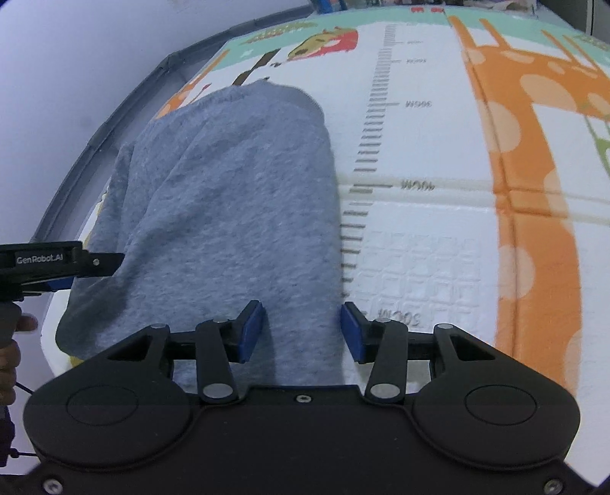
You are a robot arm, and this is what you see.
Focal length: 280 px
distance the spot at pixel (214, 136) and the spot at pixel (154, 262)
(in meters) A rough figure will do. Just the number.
0.12
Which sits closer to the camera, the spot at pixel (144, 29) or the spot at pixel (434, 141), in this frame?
spot at pixel (434, 141)
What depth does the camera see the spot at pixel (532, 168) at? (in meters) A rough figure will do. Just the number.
0.18
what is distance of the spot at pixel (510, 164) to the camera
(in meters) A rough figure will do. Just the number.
0.19
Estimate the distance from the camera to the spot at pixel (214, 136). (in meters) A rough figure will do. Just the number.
0.23
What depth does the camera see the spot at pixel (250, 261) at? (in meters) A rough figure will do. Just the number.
0.18
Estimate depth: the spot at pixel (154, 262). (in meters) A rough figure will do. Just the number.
0.19
